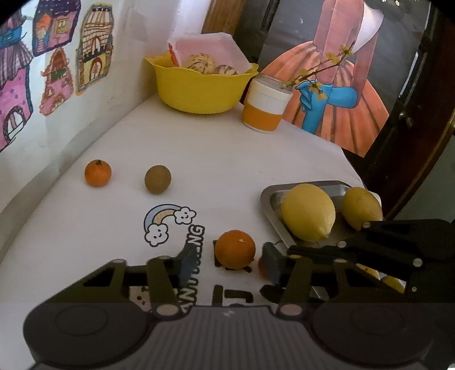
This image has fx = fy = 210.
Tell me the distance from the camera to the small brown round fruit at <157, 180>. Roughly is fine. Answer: 19 cm.
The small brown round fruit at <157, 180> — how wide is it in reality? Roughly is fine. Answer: 3 cm.
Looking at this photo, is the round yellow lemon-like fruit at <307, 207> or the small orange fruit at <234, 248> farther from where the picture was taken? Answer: The round yellow lemon-like fruit.
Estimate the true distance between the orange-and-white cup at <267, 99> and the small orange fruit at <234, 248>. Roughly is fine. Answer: 30 cm.
